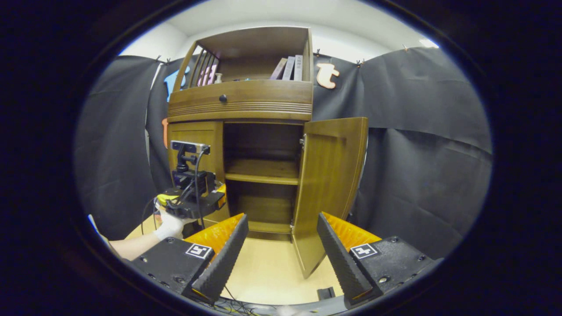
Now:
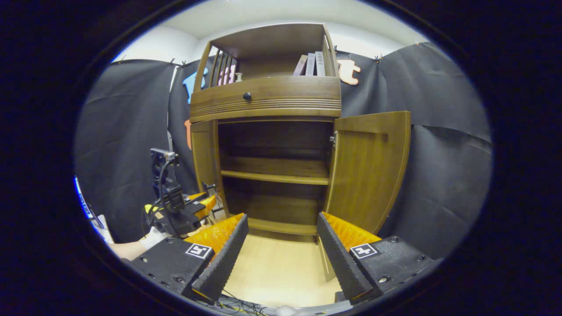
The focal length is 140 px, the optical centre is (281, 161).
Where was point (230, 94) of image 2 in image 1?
[208, 95]
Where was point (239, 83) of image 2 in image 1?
[218, 85]
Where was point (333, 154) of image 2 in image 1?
[302, 156]
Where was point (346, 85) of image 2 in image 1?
[323, 89]
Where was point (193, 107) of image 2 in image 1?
[172, 107]
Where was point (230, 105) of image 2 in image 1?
[206, 107]
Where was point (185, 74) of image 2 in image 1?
[168, 72]
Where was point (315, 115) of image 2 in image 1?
[286, 118]
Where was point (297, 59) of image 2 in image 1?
[276, 61]
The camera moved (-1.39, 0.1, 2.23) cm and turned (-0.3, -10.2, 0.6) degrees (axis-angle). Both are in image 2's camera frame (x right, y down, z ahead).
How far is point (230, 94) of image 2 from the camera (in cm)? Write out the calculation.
Match in image 1: (208, 95)
Lens distortion: too large to triangulate
Depth ≈ 42.1 cm
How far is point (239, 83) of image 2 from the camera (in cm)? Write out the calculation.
Match in image 1: (218, 85)
Lens distortion: too large to triangulate
Depth ≈ 40.7 cm
